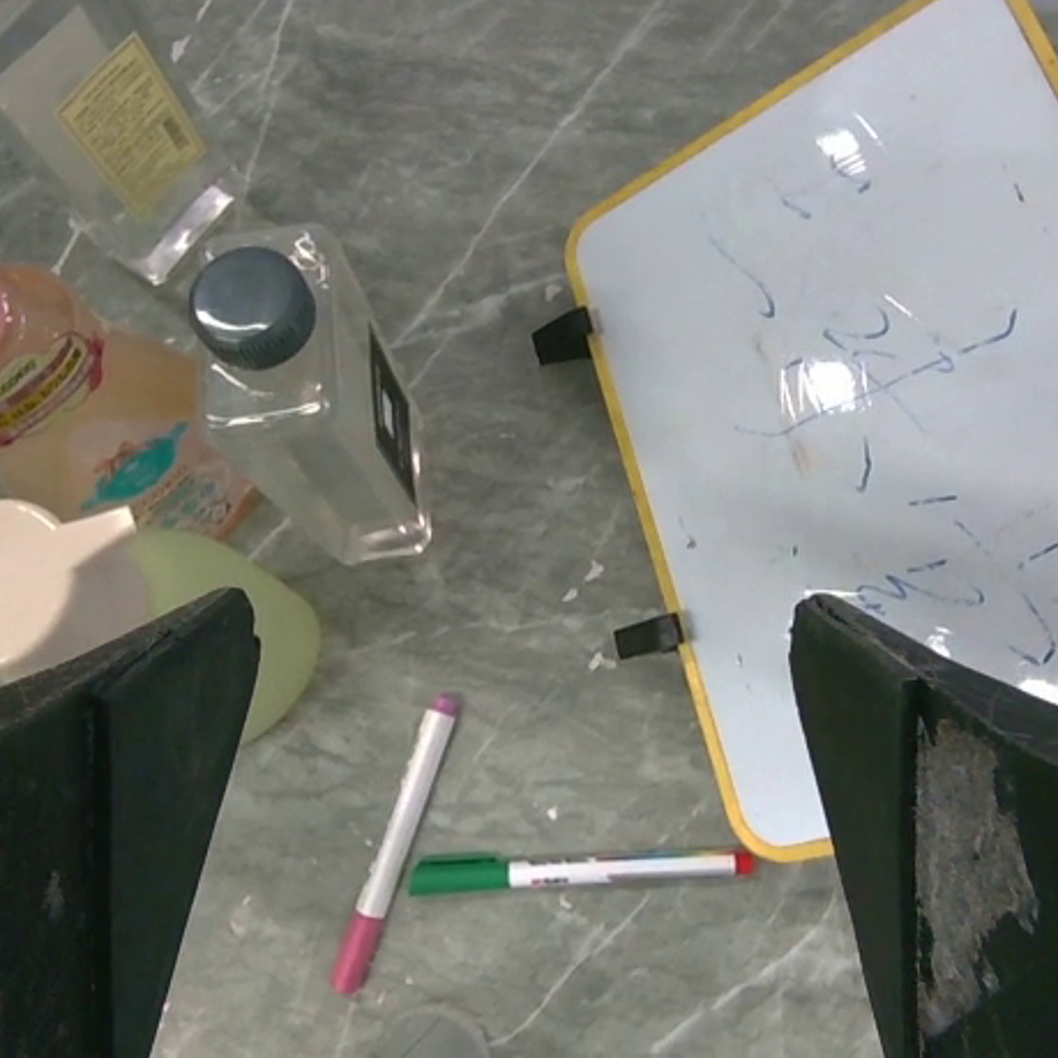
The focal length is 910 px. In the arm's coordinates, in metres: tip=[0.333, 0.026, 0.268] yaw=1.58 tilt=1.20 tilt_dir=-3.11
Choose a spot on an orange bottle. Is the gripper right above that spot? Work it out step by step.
Orange bottle: pixel (81, 411)
Spot straight below the gripper: (581, 724)
Error right in the image ≈ -0.162 m
Error up in the image ≈ 0.089 m
Image right, in the arm's axes = (cos(yaw), sin(yaw)) = (cos(1.58), sin(1.58)) = (-0.009, 1.000)
Image up, in the arm's axes = (-sin(yaw), cos(yaw)) = (-1.000, -0.009)
Move = error right · image right + error up · image up = -0.162 · (-0.009, 1.000) + 0.089 · (-1.000, -0.009) = (-0.088, -0.163) m
Target = tip + move = (0.333, 0.026) + (-0.088, -0.163) = (0.245, -0.137) m
Length of the move = √((-0.088)² + (-0.163)²) = 0.185 m
Lined up (within 0.02 m)? 0.185 ≥ 0.02, so no
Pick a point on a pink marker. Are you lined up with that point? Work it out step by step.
Pink marker: pixel (363, 936)
Spot straight below the gripper: (581, 724)
Error right in the image ≈ -0.089 m
Error up in the image ≈ -0.086 m
Image right, in the arm's axes = (cos(yaw), sin(yaw)) = (cos(1.58), sin(1.58)) = (-0.009, 1.000)
Image up, in the arm's axes = (-sin(yaw), cos(yaw)) = (-1.000, -0.009)
Move = error right · image right + error up · image up = -0.089 · (-0.009, 1.000) + (-0.086) · (-1.000, -0.009) = (0.087, -0.088) m
Target = tip + move = (0.333, 0.026) + (0.087, -0.088) = (0.420, -0.062) m
Length of the move = √(0.087² + (-0.088)²) = 0.124 m
Lined up (within 0.02 m)? 0.124 ≥ 0.02, so no
